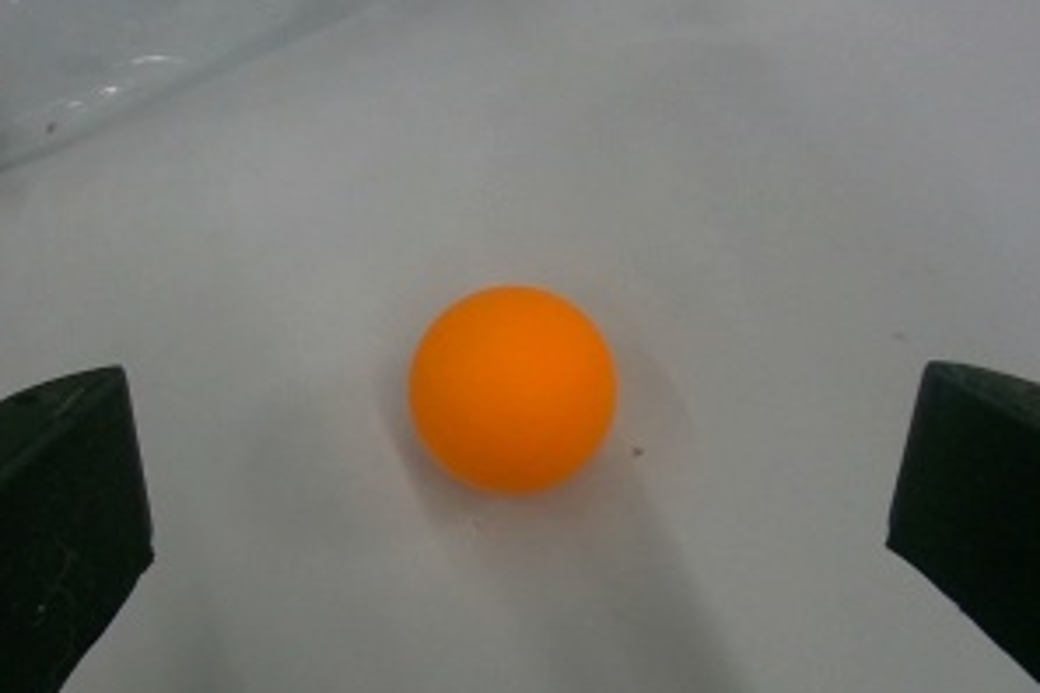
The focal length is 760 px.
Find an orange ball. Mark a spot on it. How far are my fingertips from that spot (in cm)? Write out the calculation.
Where the fingertips would meet: at (524, 450), depth ≈ 11.2 cm
Orange ball: at (512, 362), depth ≈ 13.4 cm
Forward = object depth - fingertip depth = 13.4 - 11.2 = 2.2 cm
Right of the fingertips ≈ 0.0 cm
Down from the fingertips ≈ -1.4 cm
Distance = √(forward² + right² + down²) = √(2.2² + 0.0² + (-1.4)²) = 2.6 cm
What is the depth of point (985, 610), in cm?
7.6
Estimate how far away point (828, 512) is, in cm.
16.0
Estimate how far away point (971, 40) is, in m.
0.198
